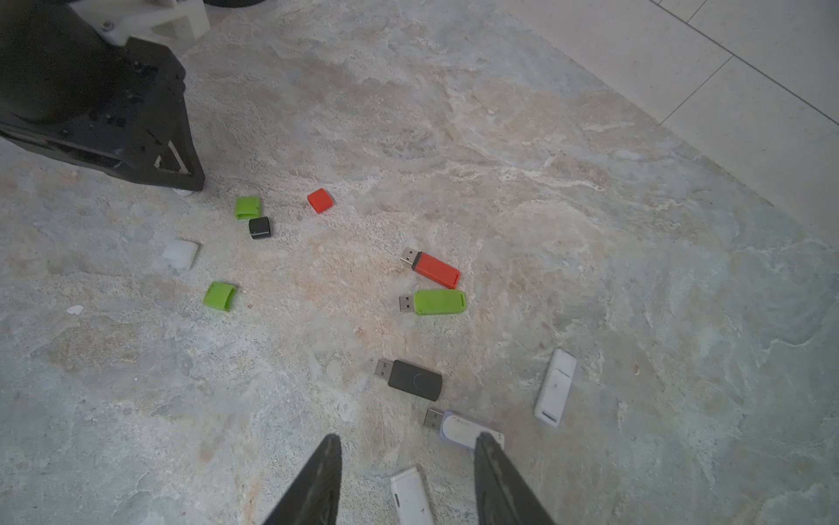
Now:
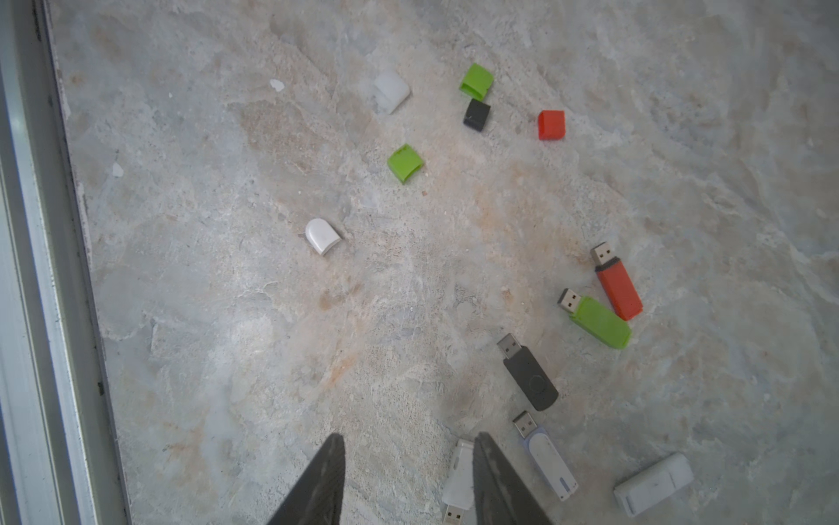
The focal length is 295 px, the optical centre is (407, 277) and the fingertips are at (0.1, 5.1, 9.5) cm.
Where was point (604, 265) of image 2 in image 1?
[414, 263]
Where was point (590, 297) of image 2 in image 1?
[421, 290]
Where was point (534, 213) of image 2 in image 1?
[345, 262]
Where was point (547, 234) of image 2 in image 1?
[363, 269]
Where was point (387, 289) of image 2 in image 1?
[258, 400]
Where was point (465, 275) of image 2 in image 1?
[318, 342]
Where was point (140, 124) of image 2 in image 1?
out of view
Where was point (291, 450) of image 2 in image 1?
out of view
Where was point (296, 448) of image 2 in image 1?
out of view
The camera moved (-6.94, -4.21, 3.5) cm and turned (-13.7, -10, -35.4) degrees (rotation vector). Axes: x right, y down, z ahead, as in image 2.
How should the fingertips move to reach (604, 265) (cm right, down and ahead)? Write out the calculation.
Same point in image 1: (414, 263)
Lens distortion: small
Corrected for the turn = (414, 263) rotated by (13.7, 10, 35.4) degrees = (494, 217)
Parallax in x = 494 - 604 = -110 px
Pixels from centre = 494 - 407 = 87 px
Depth = (focal length * move right - pixels from centre * move ahead) / parallax = (295 * (-6.94) - 87 * 3.5) / (-110) = (-2047.3 - 304.5) / (-110) = -2351.8 / (-110) = 21.4 cm
Right of the camera = (x - centre x) * depth / focal length = (604 - 407) * 21.4 / 295 = 14.3 cm
Down from the camera = (y - centre y) * depth / focal length = (265 - 277) * 21.4 / 295 = -0.9 cm
Offset = (right, down, depth) - fingertips = (14.3, -0.9, 21.4) - (0.1, 5.1, 9.5) = (14.2, -6.0, 11.9) cm
Between the fingers? no
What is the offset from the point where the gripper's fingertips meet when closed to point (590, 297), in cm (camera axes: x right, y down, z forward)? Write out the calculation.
Same point in image 1: (421, 290)
Lens distortion: small
Corrected for the turn = (421, 290) rotated by (13.7, 10, 35.4) degrees = (482, 245)
Parallax in x = 482 - 590 = -108 px
Pixels from centre = 482 - 407 = 75 px
Depth = (focal length * move right - pixels from centre * move ahead) / parallax = (295 * (-6.94) - 75 * 3.5) / (-108) = (-2047.3 - 262.5) / (-108) = -2309.8 / (-108) = 21.4 cm
Right of the camera: about 13.3 cm
Down from the camera: about 1.3 cm
Offset = (right, down, depth) - fingertips = (13.3, 1.3, 21.4) - (0.1, 5.1, 9.5) = (13.2, -3.8, 11.9) cm
Between the fingers? no
